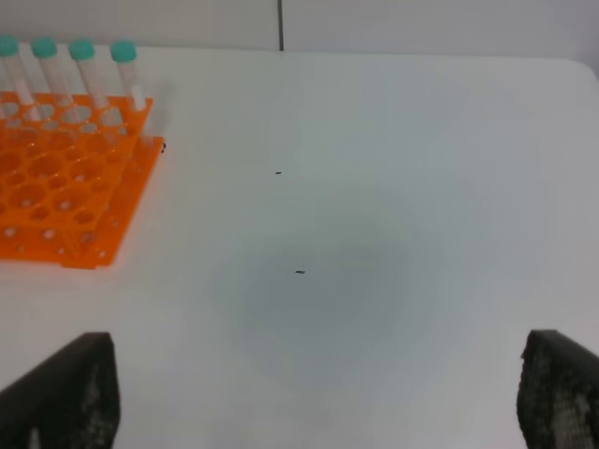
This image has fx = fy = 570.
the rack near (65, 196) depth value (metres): 0.462
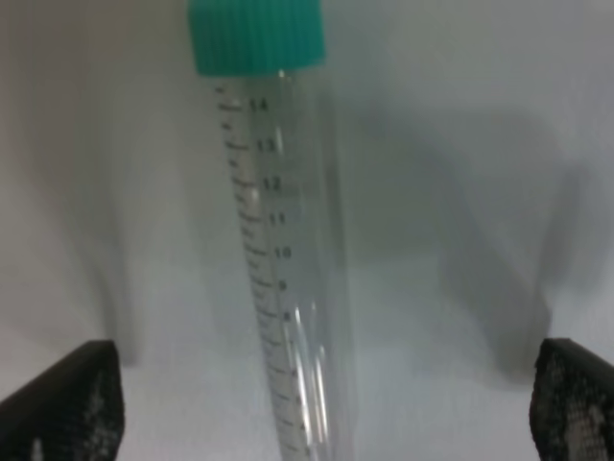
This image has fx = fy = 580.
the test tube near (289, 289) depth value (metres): 0.120
